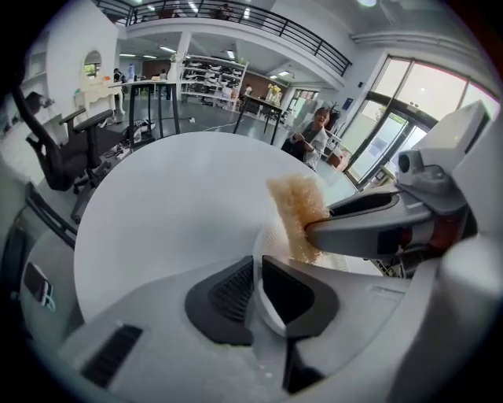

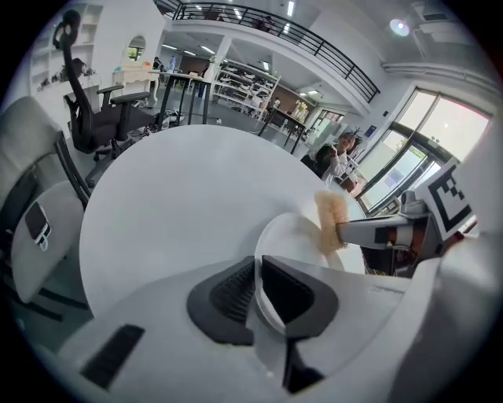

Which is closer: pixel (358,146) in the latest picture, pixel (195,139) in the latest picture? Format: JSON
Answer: {"result": "pixel (195,139) in the latest picture"}
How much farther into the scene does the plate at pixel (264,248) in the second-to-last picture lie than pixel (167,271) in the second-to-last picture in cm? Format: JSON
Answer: {"result_cm": 4.3}
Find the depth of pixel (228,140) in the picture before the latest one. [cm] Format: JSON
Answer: {"result_cm": 26.3}
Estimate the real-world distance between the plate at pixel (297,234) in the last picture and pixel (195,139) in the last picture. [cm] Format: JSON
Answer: {"result_cm": 23.4}
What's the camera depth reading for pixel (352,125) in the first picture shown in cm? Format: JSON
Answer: {"result_cm": 242.2}
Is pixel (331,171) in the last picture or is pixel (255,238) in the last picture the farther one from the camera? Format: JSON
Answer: {"result": "pixel (331,171) in the last picture"}
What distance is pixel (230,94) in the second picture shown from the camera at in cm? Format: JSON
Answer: {"result_cm": 300.1}
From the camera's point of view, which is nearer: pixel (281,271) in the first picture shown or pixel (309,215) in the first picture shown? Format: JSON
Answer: {"result": "pixel (281,271) in the first picture shown"}
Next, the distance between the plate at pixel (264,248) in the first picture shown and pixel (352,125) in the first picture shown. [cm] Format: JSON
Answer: {"result_cm": 410.4}
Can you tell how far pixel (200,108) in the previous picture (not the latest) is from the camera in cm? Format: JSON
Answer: {"result_cm": 247.5}
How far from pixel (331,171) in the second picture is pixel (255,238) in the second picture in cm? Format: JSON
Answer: {"result_cm": 136.2}
